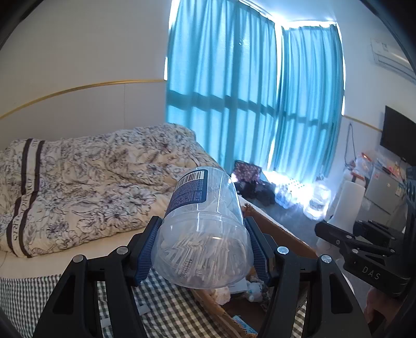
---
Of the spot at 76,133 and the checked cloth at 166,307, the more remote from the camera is the spot at 76,133.
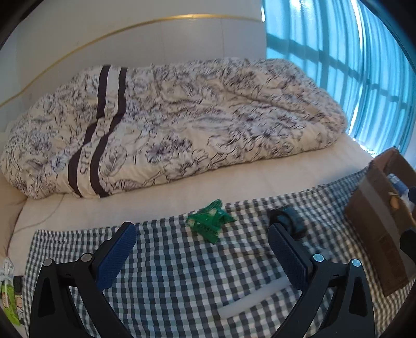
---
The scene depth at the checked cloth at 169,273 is 0.23 m.
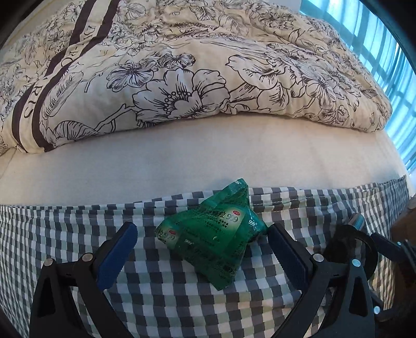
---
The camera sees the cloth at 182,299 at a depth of 0.09 m.
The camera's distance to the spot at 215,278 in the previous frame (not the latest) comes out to 0.22 m.
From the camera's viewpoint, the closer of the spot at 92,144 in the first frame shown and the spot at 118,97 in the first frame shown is the spot at 92,144 in the first frame shown.
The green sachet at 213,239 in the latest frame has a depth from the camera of 0.09 m.
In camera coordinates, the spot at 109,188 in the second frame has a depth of 0.36 m.
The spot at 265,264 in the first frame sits 0.06 m from the camera.
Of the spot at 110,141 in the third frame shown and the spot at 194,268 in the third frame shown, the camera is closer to the spot at 194,268 in the third frame shown.
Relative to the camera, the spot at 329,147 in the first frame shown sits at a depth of 1.42 m.
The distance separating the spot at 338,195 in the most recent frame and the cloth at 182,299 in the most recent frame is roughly 0.18 m.
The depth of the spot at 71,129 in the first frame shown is 0.81 m.
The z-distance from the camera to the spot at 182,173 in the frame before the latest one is 0.37 m.
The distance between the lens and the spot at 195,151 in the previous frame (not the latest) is 0.36 m.
